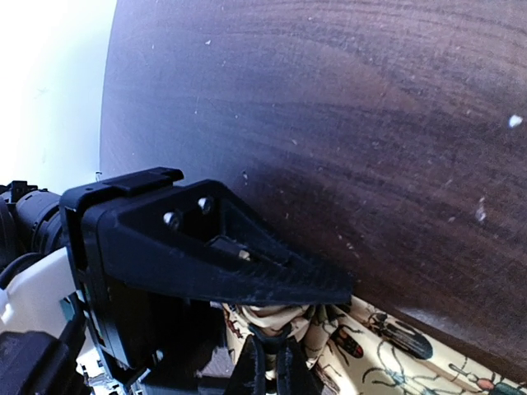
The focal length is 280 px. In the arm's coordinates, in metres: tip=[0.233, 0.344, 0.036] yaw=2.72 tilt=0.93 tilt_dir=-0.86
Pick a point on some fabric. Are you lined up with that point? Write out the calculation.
Fabric: pixel (361, 350)
Where the gripper would land if lowered straight down: (272, 345)
Offset right in the picture ≈ 0.025 m
Offset up in the picture ≈ -0.001 m
Picture right, in the arm's axes = (cos(yaw), sin(yaw)) = (cos(2.72), sin(2.72)) = (-0.912, 0.409)
Picture up, in the arm's axes = (-sin(yaw), cos(yaw)) = (-0.409, -0.912)
Move = offset right × picture right + offset up × picture up = 0.025 × (-0.912, 0.409) + (-0.001) × (-0.409, -0.912) = (-0.022, 0.011) m
Goal = tip + move = (0.233, 0.344) + (-0.022, 0.011) = (0.211, 0.355) m
Distance to move = √((-0.022)² + 0.011²) = 0.025 m
Lined up (within 0.02 m)? 0.025 ≥ 0.02, so no
